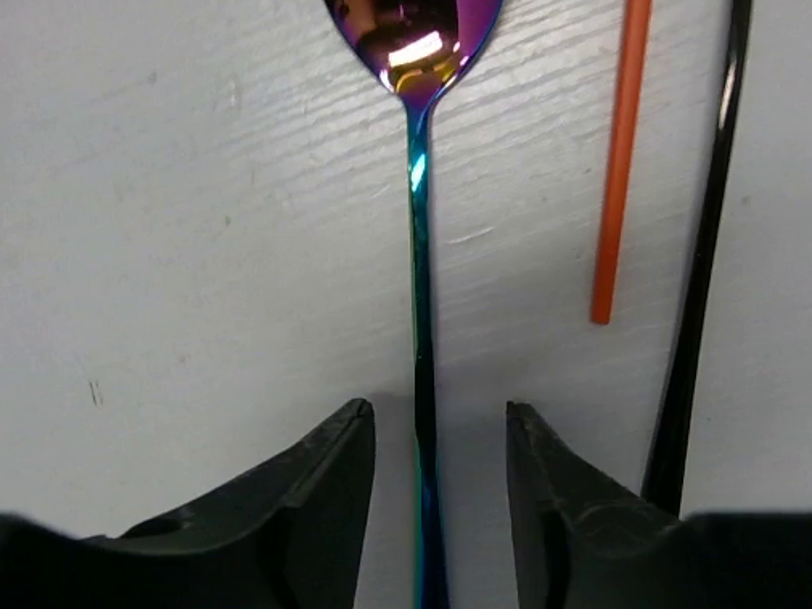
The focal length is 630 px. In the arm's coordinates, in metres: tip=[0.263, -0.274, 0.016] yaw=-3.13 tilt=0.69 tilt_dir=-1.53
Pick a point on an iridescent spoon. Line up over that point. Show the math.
Iridescent spoon: pixel (414, 13)
Going straight down, the gripper lands at: (439, 410)
Gap right in the picture ≈ -0.004 m
Gap up in the picture ≈ 0.088 m
Picture right, in the arm's axes = (cos(yaw), sin(yaw)) = (cos(-3.13), sin(-3.13)) = (-1.000, -0.012)
Picture up, in the arm's axes = (-sin(yaw), cos(yaw)) = (0.012, -1.000)
Move = gap right * picture right + gap up * picture up = -0.004 * (-1.000, -0.012) + 0.088 * (0.012, -1.000) = (0.005, -0.088) m
New position = tip + move = (0.263, -0.274) + (0.005, -0.088) = (0.268, -0.362) m
Length of the move = sqrt(0.005^2 + (-0.088)^2) = 0.088 m
Lined up before the move (within 0.02 m)? 0.088 >= 0.02, so no
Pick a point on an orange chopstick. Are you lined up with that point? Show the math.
Orange chopstick: pixel (610, 225)
Going straight down, the gripper lands at: (439, 410)
Gap right in the picture ≈ 0.039 m
Gap up in the picture ≈ 0.044 m
Picture right, in the arm's axes = (cos(yaw), sin(yaw)) = (cos(-3.13), sin(-3.13)) = (-1.000, -0.012)
Picture up, in the arm's axes = (-sin(yaw), cos(yaw)) = (0.012, -1.000)
Move = gap right * picture right + gap up * picture up = 0.039 * (-1.000, -0.012) + 0.044 * (0.012, -1.000) = (-0.038, -0.044) m
New position = tip + move = (0.263, -0.274) + (-0.038, -0.044) = (0.225, -0.318) m
Length of the move = sqrt((-0.038)^2 + (-0.044)^2) = 0.058 m
Lined up (within 0.02 m)? 0.058 >= 0.02, so no
